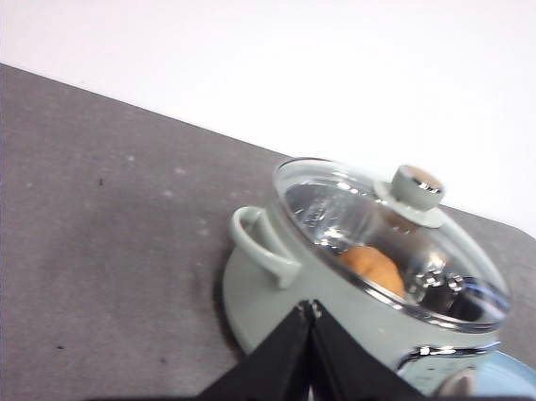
Distance of the potato at (x=373, y=268) from the lens? Use cm.
Answer: Approx. 38.7 cm.
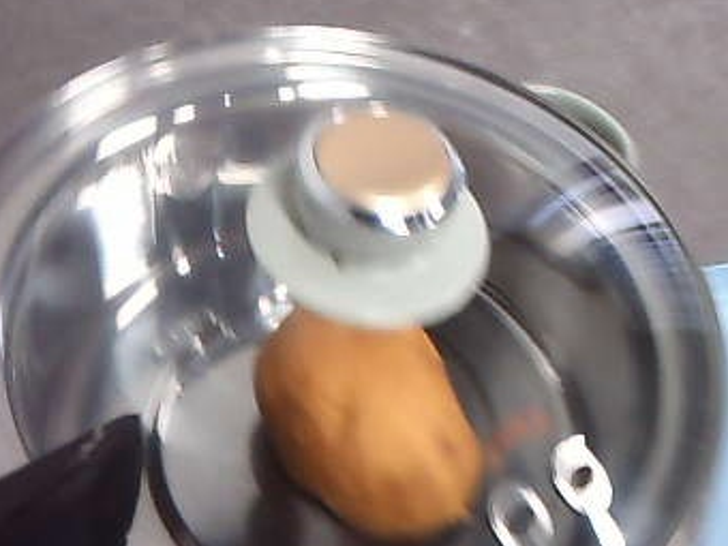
Distance of the knob at (x=382, y=193) from the lens? Use cm.
Answer: Approx. 26.3 cm.
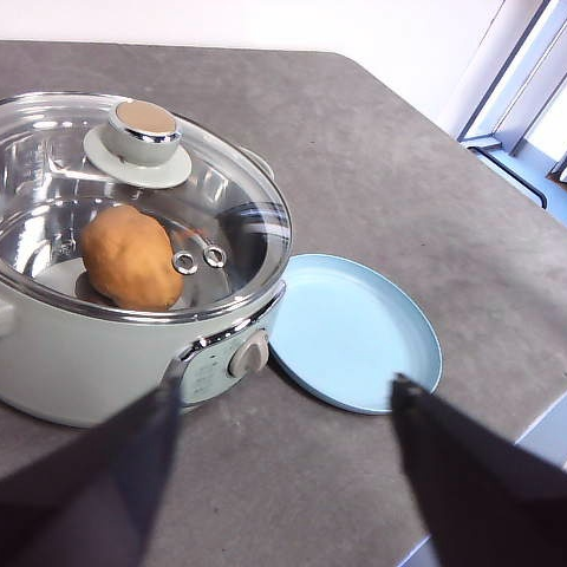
Distance of the smooth oval potato at (x=131, y=258) from the lens? Use cm.
Answer: Approx. 38.2 cm.
